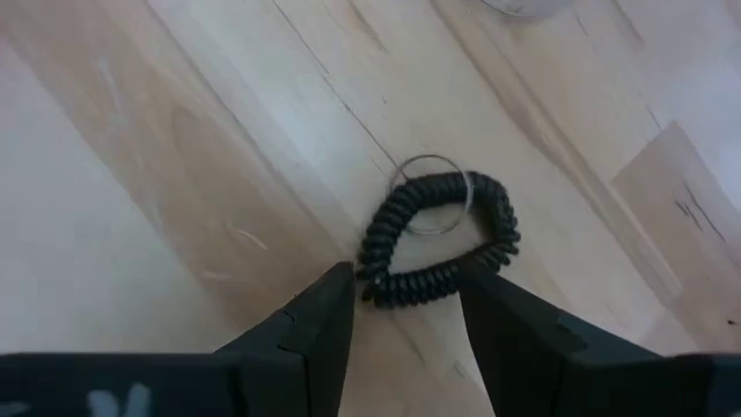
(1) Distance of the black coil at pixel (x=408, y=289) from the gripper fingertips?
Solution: roughly 0.4 cm
